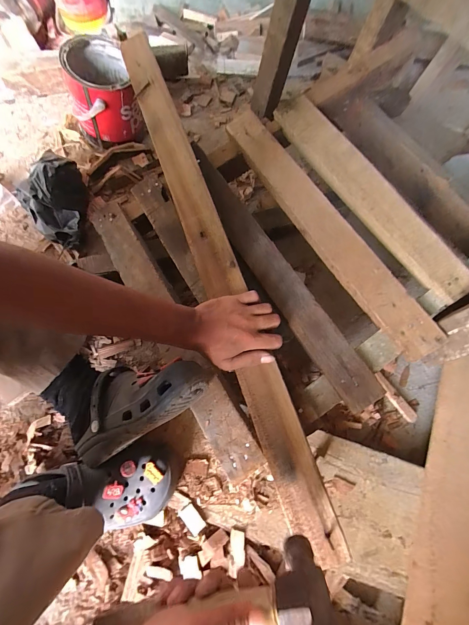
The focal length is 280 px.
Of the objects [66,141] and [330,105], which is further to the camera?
[66,141]

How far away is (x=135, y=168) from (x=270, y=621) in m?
0.804

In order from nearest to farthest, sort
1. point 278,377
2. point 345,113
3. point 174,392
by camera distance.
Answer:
point 174,392 < point 278,377 < point 345,113

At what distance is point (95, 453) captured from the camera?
1.312 feet

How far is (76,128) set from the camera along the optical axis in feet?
2.285

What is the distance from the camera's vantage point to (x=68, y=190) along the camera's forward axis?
53.0 centimetres

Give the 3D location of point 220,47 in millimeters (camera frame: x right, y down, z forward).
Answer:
(-44, -801, 845)

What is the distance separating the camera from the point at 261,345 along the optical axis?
0.379 meters

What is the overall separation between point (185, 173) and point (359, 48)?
0.413 m

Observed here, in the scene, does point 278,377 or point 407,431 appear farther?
point 407,431

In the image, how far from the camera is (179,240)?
0.525 meters

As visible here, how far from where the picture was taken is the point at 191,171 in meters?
0.472

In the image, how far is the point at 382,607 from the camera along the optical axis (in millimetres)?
443

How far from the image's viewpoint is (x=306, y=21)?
2.559ft

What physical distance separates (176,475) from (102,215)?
0.490 m

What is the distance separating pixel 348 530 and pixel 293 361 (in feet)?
0.909

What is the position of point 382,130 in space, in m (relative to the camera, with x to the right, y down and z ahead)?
(0.277, -0.341, 0.523)

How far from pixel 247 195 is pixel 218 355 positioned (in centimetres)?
46.3

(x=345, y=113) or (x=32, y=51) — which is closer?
(x=345, y=113)

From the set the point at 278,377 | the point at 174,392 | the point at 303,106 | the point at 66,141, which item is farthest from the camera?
the point at 66,141

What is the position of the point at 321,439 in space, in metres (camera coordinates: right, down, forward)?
(0.149, 0.220, 0.483)

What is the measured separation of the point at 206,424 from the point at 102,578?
0.293 metres

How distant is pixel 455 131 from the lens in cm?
76.3
